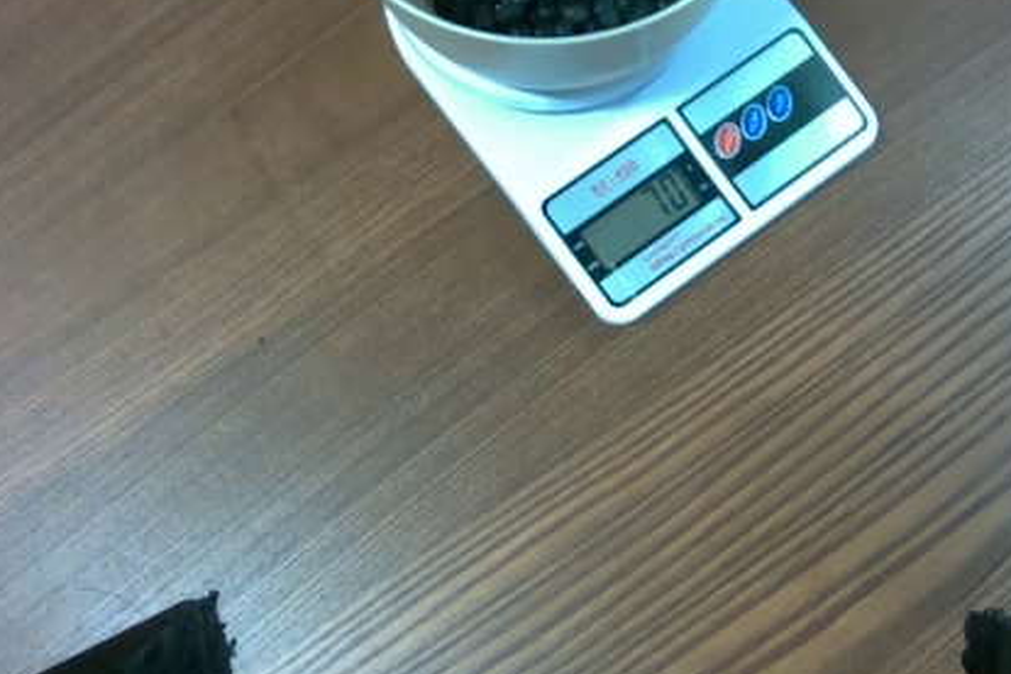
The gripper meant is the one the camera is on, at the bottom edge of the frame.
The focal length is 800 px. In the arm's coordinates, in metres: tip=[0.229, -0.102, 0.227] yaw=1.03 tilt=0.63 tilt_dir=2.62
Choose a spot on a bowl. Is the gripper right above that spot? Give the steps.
Bowl: pixel (562, 50)
Spot straight below the gripper: (623, 551)
Error right in the picture ≈ -0.020 m
Error up in the picture ≈ 0.164 m
Picture right, in the arm's axes = (cos(yaw), sin(yaw)) = (cos(1.03), sin(1.03)) = (0.515, 0.857)
Picture up, in the arm's axes = (-sin(yaw), cos(yaw)) = (-0.857, 0.515)
Move = error right × picture right + error up × picture up = -0.020 × (0.515, 0.857) + 0.164 × (-0.857, 0.515) = (-0.151, 0.067) m
New position = tip + move = (0.229, -0.102) + (-0.151, 0.067) = (0.078, -0.035) m
Length of the move = √((-0.151)² + 0.067²) = 0.165 m
Lined up (within 0.02 m)? 0.165 ≥ 0.02, so no
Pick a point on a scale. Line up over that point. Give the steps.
Scale: pixel (811, 62)
Spot straight below the gripper: (623, 551)
Error right in the picture ≈ 0.081 m
Error up in the picture ≈ 0.209 m
Picture right, in the arm's axes = (cos(yaw), sin(yaw)) = (cos(1.03), sin(1.03)) = (0.515, 0.857)
Picture up, in the arm's axes = (-sin(yaw), cos(yaw)) = (-0.857, 0.515)
Move = error right × picture right + error up × picture up = 0.081 × (0.515, 0.857) + 0.209 × (-0.857, 0.515) = (-0.137, 0.177) m
New position = tip + move = (0.229, -0.102) + (-0.137, 0.177) = (0.092, 0.075) m
Length of the move = √((-0.137)² + 0.177²) = 0.224 m
Lined up to begin with (within 0.02 m)? 0.224 ≥ 0.02, so no
